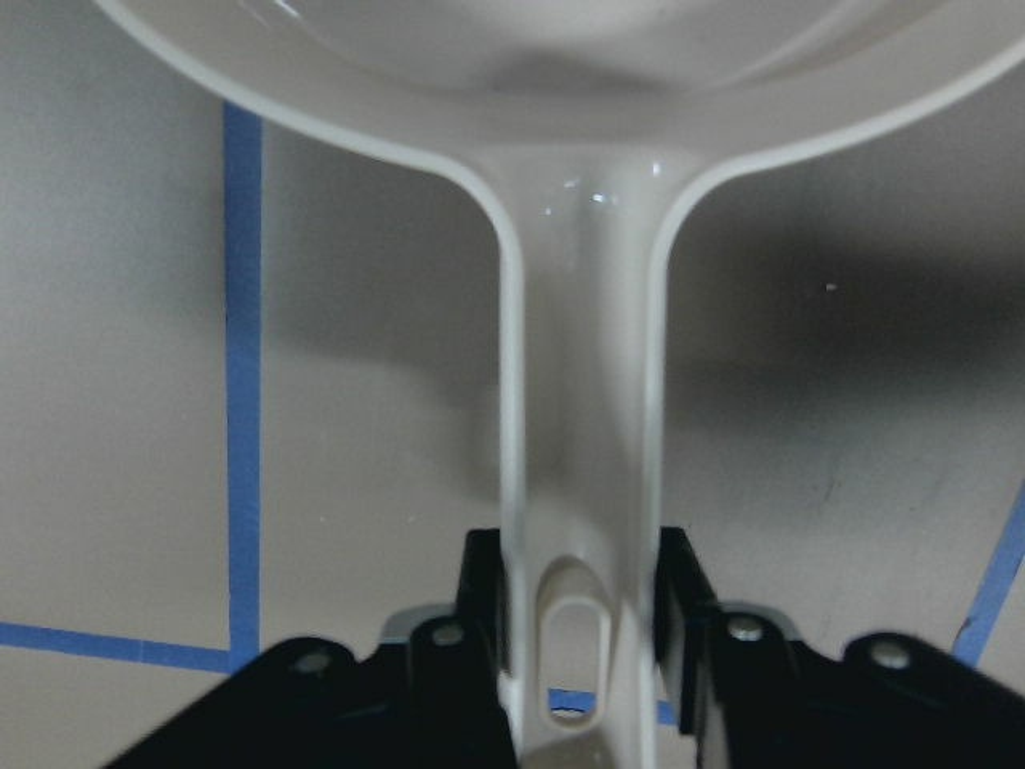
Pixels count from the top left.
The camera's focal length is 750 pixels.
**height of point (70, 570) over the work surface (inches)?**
approximately 0.0 inches

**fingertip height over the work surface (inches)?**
approximately 2.5 inches

